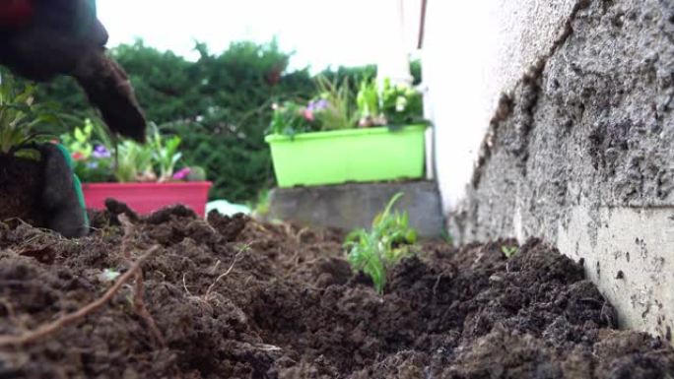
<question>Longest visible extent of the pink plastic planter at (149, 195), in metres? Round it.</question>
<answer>0.4 metres</answer>
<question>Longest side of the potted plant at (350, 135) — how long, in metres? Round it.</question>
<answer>0.6 metres</answer>
